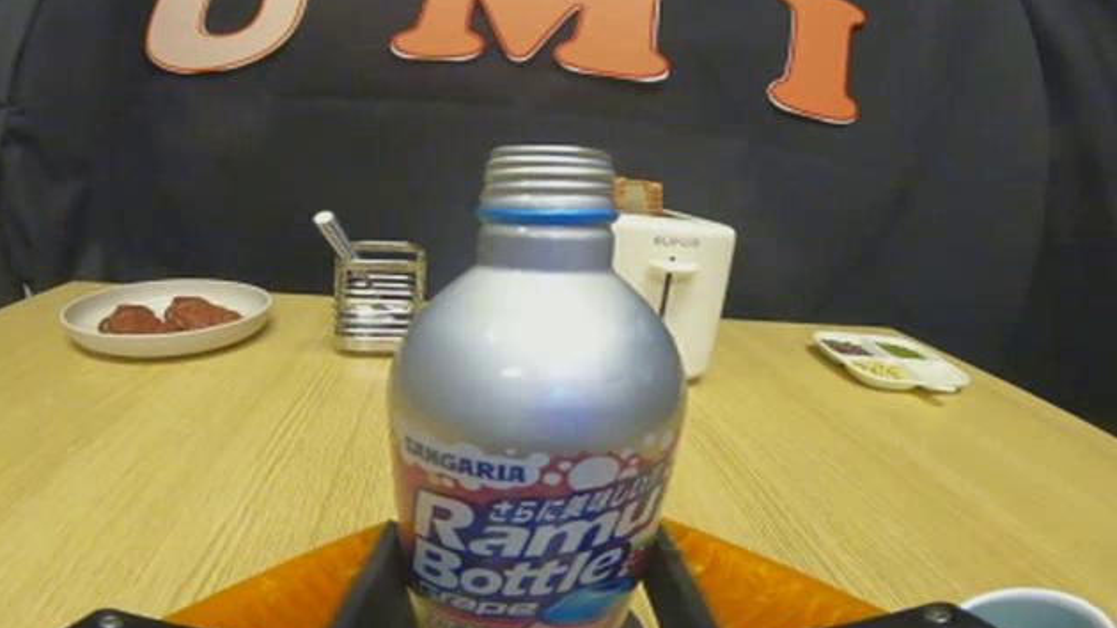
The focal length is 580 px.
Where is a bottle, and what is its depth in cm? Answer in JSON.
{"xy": [536, 373], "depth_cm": 10.1}
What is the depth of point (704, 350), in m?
0.48
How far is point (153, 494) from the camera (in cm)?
27.1
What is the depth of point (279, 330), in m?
0.54
